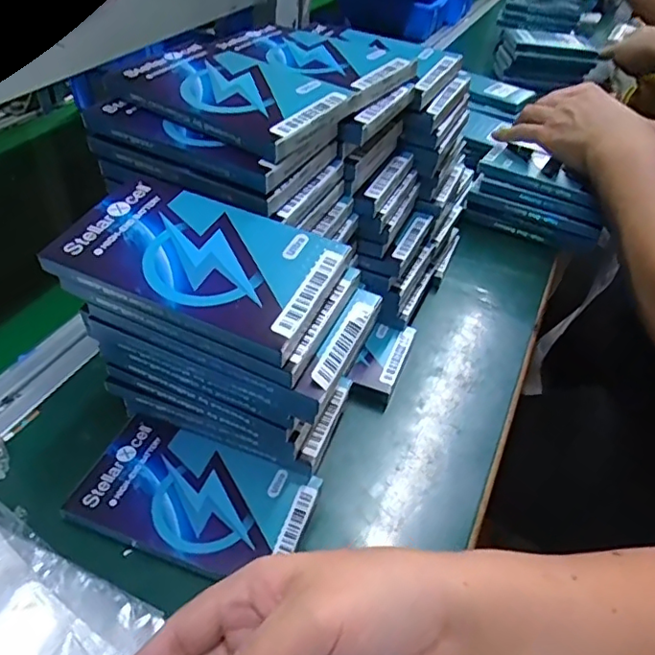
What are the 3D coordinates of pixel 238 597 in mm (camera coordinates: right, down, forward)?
(-36, 110, 233)

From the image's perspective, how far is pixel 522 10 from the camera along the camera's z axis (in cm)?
104.6

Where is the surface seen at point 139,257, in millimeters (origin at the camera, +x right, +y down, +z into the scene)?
(-92, -34, 279)

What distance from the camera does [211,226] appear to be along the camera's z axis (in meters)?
0.295

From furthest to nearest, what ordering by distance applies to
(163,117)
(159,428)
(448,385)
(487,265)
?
(487,265) → (448,385) → (159,428) → (163,117)

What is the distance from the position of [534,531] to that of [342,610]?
51.6 centimetres

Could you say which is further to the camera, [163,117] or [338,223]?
[338,223]

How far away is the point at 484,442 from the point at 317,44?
307 millimetres

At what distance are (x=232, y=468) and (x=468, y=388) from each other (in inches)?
7.70

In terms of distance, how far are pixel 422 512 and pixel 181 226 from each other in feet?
0.735

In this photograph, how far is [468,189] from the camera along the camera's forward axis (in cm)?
59.9

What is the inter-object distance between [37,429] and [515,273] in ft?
1.489

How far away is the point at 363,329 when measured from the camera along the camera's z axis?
0.294 metres

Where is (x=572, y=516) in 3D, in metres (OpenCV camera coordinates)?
(0.267, 0.206, 0.624)

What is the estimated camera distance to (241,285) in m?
0.269

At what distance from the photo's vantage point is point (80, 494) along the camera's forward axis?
337 mm

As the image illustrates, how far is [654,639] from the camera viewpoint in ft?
0.823

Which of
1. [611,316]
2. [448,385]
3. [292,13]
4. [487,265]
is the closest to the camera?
[448,385]

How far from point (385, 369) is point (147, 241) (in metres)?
0.214

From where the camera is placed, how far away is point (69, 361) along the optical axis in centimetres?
42.5

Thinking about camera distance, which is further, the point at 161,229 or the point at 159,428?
the point at 159,428

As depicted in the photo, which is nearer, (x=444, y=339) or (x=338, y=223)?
(x=338, y=223)

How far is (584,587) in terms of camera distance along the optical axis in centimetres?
25.7
